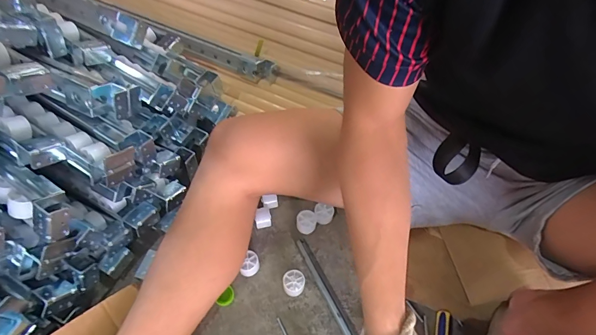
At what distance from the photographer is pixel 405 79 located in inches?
12.72

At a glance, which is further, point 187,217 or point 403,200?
point 187,217

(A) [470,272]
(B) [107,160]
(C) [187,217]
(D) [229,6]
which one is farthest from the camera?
(D) [229,6]

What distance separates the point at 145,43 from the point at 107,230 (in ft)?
1.113

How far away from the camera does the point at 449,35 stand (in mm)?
246

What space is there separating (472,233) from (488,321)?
137 mm

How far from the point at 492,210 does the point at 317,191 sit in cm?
23.7

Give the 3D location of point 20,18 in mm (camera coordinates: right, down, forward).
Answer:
(-411, -221, 517)

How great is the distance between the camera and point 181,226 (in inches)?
19.22

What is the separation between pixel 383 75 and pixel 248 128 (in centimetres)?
23.2

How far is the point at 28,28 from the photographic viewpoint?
49.5 centimetres

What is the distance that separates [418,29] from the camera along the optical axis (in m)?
0.279

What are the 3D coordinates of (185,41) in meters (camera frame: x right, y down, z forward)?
(-0.262, -0.294, 0.815)

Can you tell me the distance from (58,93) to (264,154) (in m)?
0.320

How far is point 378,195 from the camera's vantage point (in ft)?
1.219

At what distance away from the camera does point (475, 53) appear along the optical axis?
24.1cm

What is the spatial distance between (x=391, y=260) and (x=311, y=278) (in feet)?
0.754

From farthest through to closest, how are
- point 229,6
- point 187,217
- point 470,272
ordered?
point 229,6 → point 470,272 → point 187,217

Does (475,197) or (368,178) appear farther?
(475,197)

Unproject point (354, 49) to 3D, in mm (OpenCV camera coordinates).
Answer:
(54, -112, 330)

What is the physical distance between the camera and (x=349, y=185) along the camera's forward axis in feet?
1.224

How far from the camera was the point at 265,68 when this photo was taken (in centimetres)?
78.1

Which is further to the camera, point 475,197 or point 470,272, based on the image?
point 470,272
